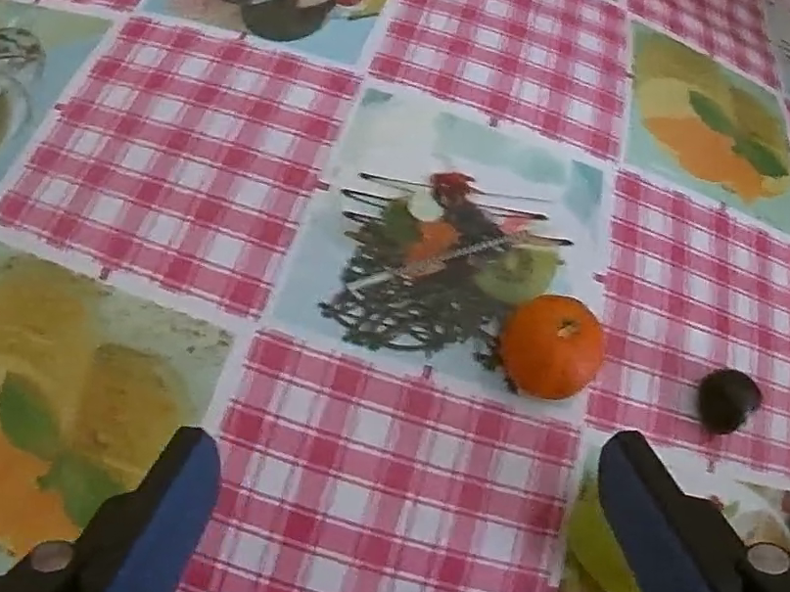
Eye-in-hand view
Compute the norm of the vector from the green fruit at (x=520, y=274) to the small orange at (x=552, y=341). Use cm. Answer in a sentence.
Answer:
The distance separating the green fruit at (x=520, y=274) and the small orange at (x=552, y=341) is roughly 4.7 centimeters.
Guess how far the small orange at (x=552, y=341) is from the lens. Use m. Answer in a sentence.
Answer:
The range from the camera to the small orange at (x=552, y=341) is 0.194 meters.
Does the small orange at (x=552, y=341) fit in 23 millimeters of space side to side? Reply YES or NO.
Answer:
NO
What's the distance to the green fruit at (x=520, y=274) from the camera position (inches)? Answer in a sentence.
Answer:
The range from the camera to the green fruit at (x=520, y=274) is 9.2 inches.
